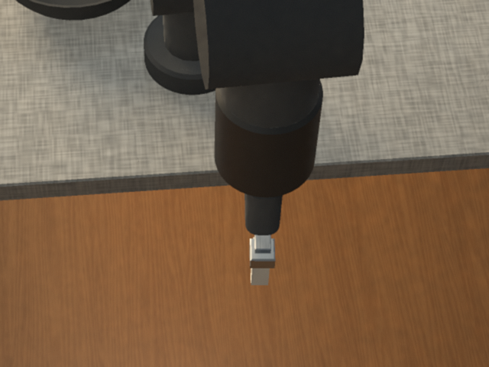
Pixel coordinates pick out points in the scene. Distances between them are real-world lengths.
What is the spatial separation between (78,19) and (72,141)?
0.148 metres

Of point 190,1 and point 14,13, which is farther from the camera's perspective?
point 14,13

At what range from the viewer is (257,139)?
812 millimetres

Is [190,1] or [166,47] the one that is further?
[166,47]

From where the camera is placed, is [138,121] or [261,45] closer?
[261,45]

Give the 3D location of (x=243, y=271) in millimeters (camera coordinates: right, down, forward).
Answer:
(-2, 145, 2145)

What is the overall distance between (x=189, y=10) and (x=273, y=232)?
0.488m

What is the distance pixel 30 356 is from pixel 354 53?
1406 millimetres

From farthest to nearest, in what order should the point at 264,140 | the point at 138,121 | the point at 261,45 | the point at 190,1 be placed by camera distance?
the point at 138,121, the point at 190,1, the point at 264,140, the point at 261,45

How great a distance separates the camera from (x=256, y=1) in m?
0.724

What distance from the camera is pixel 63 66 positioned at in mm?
1451

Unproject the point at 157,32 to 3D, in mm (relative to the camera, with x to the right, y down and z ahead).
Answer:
(-96, -168, 1437)

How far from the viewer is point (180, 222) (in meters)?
2.195

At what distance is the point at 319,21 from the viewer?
729 mm

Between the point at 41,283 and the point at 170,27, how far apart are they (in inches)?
33.30

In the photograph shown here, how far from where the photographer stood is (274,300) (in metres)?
2.115

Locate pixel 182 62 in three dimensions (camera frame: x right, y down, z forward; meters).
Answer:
(-0.067, -0.133, 1.413)

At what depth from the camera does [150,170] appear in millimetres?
1373

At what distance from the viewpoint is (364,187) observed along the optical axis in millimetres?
2247

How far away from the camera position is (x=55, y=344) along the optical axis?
205.8 cm

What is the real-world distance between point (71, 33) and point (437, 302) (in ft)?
2.961

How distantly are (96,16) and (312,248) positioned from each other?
0.834m

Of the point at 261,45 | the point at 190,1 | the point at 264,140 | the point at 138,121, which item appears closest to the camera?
the point at 261,45
